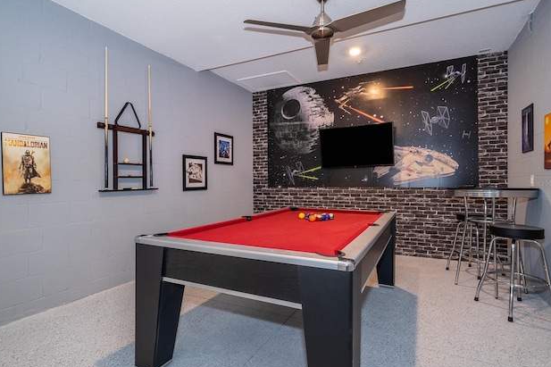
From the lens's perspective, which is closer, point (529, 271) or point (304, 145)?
point (529, 271)

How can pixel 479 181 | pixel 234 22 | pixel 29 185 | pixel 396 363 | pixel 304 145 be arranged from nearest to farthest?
pixel 396 363 < pixel 29 185 < pixel 234 22 < pixel 479 181 < pixel 304 145

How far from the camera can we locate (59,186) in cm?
282

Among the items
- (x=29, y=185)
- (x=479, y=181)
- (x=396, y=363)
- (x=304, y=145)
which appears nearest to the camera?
(x=396, y=363)

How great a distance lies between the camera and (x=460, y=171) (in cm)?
435

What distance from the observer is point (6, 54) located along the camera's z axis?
8.09 ft

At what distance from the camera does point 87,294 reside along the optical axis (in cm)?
308

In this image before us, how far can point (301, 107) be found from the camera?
549 centimetres

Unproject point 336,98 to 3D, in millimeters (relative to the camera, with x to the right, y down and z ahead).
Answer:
(1044, -1461, 5158)

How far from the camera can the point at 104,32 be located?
10.6 ft

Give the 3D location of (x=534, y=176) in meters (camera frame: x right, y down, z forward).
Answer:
(2.70, -0.07, 3.14)

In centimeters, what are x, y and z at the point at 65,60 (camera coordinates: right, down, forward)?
(-203, -119, 288)

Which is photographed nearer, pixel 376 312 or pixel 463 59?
pixel 376 312

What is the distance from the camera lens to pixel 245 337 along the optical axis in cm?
222

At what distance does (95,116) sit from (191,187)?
5.36 ft

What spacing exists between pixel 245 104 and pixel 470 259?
4.32 metres

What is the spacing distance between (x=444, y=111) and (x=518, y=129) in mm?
997

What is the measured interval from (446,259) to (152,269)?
4240 mm

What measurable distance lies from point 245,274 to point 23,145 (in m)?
2.38

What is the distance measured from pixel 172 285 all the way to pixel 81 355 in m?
0.89

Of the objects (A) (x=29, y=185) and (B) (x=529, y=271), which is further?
(B) (x=529, y=271)

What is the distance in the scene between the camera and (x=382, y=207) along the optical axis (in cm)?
482

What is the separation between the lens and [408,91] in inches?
182
